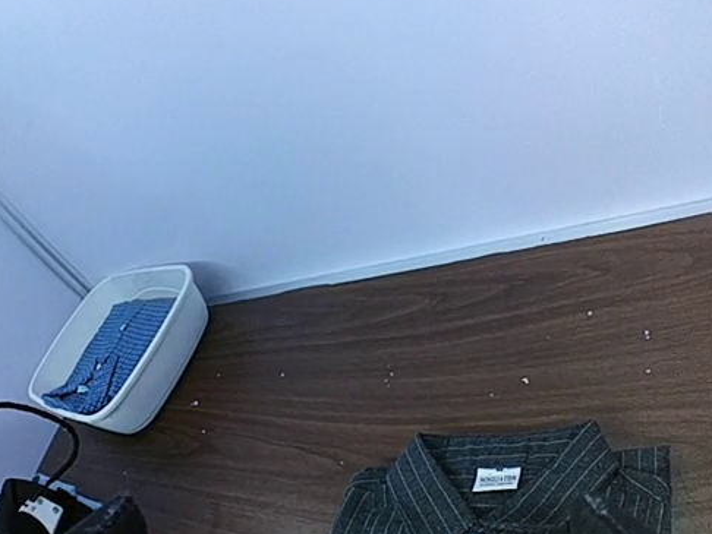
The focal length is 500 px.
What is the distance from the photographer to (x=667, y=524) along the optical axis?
24.3 cm

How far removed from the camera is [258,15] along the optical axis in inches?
16.69

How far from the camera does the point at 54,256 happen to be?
84.2cm

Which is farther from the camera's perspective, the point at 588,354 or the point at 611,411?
the point at 588,354

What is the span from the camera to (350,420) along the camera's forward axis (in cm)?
46.5

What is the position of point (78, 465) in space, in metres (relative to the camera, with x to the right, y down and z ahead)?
(-0.422, 0.303, 0.633)

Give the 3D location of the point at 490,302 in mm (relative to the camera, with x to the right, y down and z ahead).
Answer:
(133, 35, 481)

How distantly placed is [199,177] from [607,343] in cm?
49.6

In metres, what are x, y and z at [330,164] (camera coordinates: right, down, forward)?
(-0.028, -0.112, 0.534)

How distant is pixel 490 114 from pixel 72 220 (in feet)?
2.25

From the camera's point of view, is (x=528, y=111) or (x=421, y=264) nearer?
(x=528, y=111)

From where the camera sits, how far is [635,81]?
37.1 cm

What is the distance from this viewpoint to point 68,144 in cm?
61.5

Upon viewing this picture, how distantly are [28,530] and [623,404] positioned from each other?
51.4cm

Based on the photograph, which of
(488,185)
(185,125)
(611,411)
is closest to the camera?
(611,411)

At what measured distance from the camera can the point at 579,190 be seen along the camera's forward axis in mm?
469

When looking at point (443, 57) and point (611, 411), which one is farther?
point (443, 57)

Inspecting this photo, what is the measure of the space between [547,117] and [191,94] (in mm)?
374

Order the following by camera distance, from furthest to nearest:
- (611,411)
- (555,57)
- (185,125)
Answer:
(185,125)
(555,57)
(611,411)

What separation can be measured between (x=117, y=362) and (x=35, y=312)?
28.9 centimetres

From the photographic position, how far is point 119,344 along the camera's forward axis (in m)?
0.71

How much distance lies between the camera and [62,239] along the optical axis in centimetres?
80.4

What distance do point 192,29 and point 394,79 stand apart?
0.21 meters
